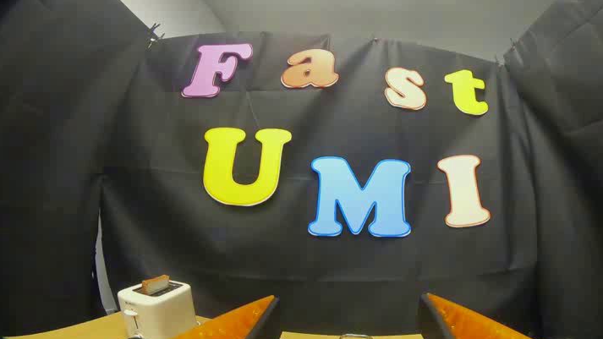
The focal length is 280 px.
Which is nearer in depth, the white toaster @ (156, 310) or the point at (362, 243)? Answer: The nearer one is the white toaster @ (156, 310).
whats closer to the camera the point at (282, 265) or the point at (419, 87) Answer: Should be the point at (282, 265).
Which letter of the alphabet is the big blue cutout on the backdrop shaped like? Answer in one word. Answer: M
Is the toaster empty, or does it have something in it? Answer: The toaster has a slice of bread sticking out of the top.
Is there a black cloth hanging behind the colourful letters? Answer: Yes, a black cloth hangs behind the letters.
